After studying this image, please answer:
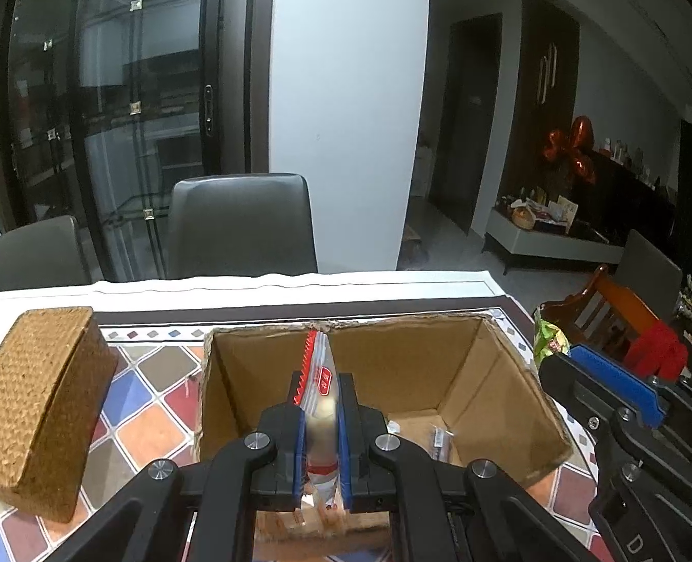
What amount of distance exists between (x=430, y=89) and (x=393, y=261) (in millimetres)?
2509

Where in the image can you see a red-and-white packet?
(322, 389)

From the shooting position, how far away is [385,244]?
4.730ft

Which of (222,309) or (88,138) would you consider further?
(88,138)

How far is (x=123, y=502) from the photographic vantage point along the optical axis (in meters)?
0.045

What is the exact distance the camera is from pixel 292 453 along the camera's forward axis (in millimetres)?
74

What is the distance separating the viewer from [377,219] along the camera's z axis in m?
1.364

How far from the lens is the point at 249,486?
0.202ft

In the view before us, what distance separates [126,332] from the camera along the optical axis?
0.396 metres

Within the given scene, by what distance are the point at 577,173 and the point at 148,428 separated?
2.844m

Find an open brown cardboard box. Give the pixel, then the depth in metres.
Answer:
[427, 363], 0.277 metres

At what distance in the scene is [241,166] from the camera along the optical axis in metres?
1.221

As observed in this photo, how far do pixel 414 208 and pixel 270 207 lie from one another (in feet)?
8.510

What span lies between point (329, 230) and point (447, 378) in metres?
1.107

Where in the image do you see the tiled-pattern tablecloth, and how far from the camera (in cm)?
[145,430], 27.1 cm

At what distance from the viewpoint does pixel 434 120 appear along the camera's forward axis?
9.969 ft

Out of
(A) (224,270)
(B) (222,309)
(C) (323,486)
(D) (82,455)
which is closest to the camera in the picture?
(C) (323,486)

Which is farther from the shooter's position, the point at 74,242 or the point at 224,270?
the point at 224,270

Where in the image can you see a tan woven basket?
(33,403)

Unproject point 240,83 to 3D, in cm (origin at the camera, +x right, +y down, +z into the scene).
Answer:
(-39.3, -78.6, 101.6)

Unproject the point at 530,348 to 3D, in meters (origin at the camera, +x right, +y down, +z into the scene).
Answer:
(0.309, 0.106, 0.451)
